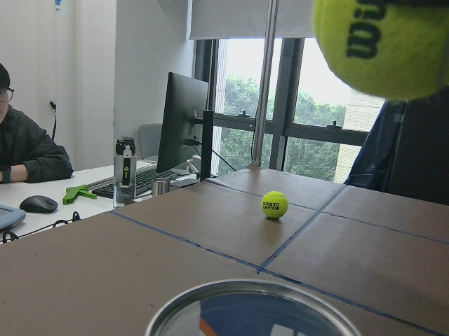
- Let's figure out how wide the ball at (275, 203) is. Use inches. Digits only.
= 2.6
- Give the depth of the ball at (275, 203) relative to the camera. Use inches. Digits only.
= 31.5
